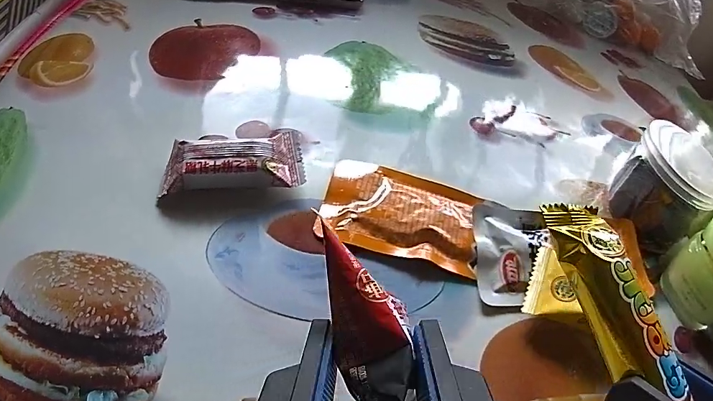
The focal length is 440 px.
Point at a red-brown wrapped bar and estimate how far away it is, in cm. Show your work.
Pixel: (233, 171)
Edge pixels: (225, 137), (232, 187)
Size in the image = sqrt((232 - 225)**2 + (187 - 137)**2) = 50 px
Actual size ~ 2.5 cm
Depth = focal length * actual size / size in the image = 440 * 2.5 / 50 = 22.0 cm
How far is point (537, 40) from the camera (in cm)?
41.1
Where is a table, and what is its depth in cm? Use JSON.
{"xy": [244, 85], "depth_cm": 26.7}
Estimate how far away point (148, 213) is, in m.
0.195
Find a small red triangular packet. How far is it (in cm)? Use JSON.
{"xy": [366, 322], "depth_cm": 10.9}
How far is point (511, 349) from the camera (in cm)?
18.9
